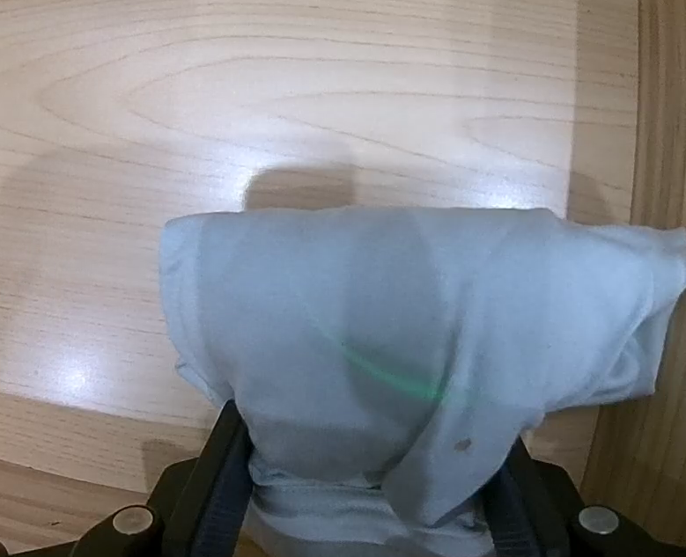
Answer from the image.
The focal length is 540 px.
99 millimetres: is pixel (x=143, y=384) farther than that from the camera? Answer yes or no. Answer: Yes.
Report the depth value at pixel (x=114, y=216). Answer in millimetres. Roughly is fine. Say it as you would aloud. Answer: One hundred thirty-seven millimetres.
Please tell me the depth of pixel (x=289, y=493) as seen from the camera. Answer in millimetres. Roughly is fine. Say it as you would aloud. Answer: One hundred six millimetres.
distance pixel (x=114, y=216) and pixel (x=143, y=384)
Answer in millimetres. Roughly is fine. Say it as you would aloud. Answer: Forty-seven millimetres.
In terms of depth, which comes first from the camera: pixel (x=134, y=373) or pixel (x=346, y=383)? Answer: Pixel (x=346, y=383).
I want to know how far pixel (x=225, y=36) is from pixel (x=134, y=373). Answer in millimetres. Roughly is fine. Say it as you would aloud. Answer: Ninety-five millimetres.
